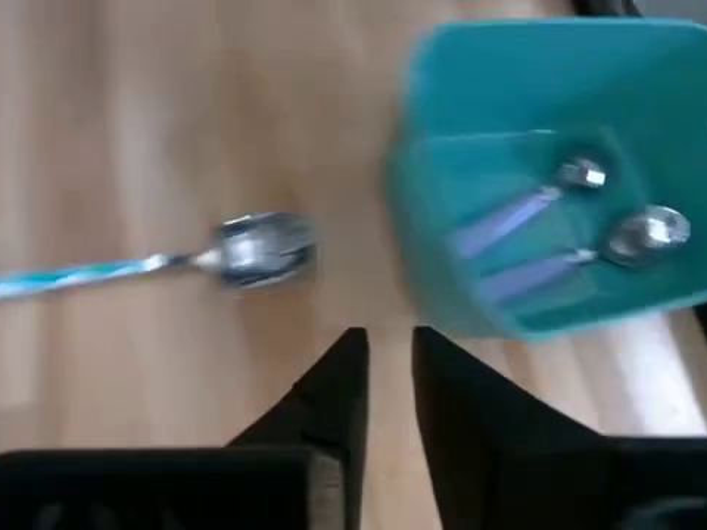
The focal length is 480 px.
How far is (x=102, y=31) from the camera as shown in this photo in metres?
0.254

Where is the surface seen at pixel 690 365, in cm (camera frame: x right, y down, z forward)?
(20.2, 6.1, 28.6)

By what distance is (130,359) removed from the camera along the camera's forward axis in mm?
210

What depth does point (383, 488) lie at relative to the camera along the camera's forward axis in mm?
222

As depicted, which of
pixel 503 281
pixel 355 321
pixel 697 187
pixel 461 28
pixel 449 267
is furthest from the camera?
pixel 697 187

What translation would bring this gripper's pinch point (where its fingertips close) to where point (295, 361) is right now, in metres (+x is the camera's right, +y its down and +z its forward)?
(-0.037, 0.028, 0.120)

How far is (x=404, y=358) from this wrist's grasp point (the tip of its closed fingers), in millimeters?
138

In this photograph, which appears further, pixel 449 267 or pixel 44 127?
pixel 44 127

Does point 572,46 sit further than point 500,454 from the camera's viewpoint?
Yes

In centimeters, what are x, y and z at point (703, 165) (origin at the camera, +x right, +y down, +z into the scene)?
(20.5, -5.8, 28.0)

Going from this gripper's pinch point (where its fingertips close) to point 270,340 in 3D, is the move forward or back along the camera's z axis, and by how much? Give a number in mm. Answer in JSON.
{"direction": "forward", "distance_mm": 120}

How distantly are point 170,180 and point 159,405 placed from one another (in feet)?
0.359

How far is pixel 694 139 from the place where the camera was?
0.282 meters

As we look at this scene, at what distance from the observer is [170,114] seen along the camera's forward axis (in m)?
0.250

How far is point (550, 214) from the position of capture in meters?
0.291

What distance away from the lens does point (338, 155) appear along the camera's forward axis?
26.9 cm

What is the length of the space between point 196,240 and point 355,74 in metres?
0.141

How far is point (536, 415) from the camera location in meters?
0.065

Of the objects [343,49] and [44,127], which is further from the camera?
[343,49]

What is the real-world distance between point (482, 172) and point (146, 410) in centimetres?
22.1

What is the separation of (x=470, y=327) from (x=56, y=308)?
0.603 ft

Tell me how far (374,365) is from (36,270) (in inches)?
6.40

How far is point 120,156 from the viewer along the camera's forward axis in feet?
0.776

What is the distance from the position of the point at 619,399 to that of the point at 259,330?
7.97 inches

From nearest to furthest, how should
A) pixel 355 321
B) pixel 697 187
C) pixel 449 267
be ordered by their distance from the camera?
pixel 449 267 < pixel 355 321 < pixel 697 187

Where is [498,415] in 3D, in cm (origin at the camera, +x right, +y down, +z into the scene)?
(2.0, 2.1, 6.5)

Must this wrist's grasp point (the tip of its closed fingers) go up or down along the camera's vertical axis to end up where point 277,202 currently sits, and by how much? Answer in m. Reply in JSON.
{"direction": "up", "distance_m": 0.052}
